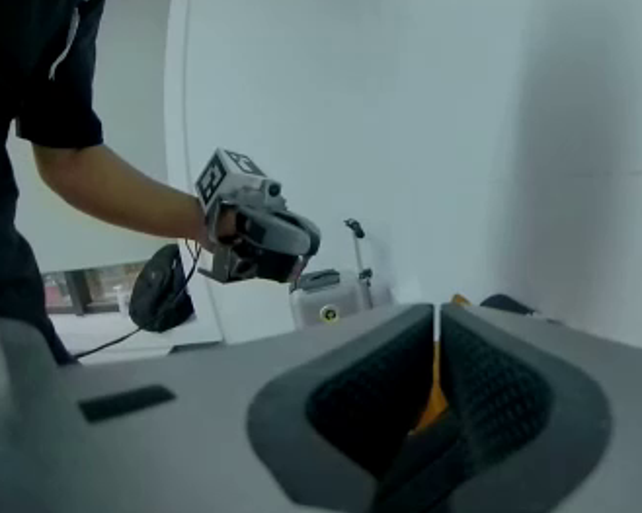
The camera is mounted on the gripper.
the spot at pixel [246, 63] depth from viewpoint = 4.4 feet
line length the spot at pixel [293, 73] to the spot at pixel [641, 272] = 5.1 feet
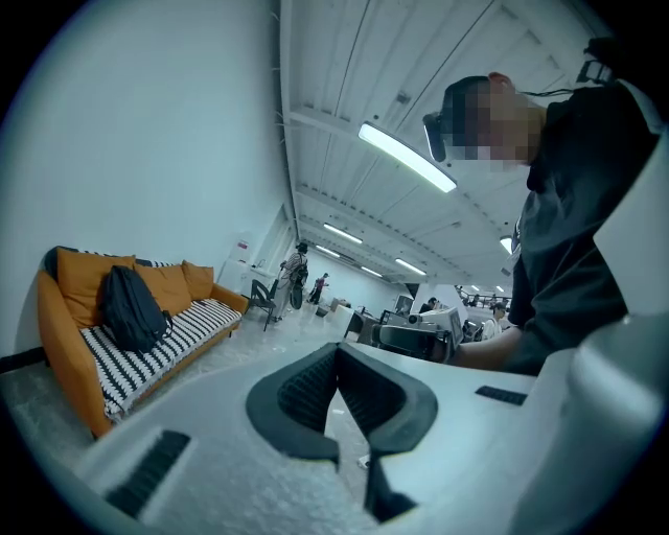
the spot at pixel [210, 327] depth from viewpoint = 3.3 feet
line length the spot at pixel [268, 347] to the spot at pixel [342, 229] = 12.1 feet
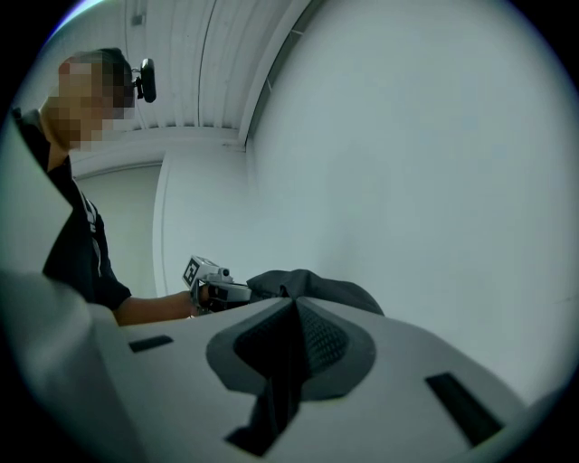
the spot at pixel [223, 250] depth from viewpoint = 4.2 feet
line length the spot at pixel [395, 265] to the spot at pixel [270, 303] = 1.1 feet
